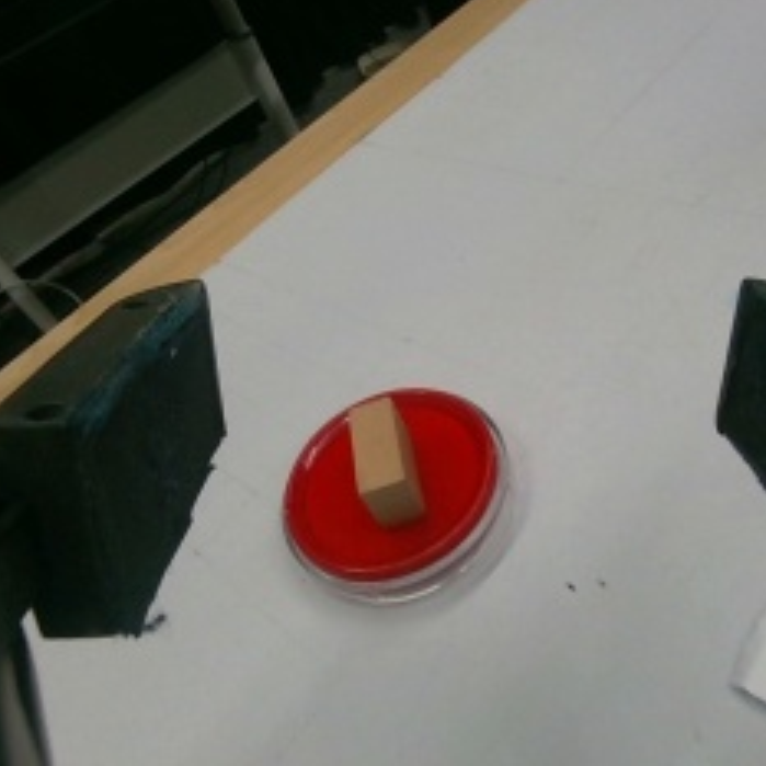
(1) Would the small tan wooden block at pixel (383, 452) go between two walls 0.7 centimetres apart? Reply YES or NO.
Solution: NO
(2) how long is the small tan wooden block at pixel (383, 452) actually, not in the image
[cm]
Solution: Approximately 3.9 centimetres
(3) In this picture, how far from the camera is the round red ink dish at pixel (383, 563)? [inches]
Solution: Approximately 8.7 inches
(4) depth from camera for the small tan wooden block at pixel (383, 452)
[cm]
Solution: Approximately 22.1 centimetres
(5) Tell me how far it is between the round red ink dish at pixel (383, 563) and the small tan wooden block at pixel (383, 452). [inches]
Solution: Approximately 1.4 inches
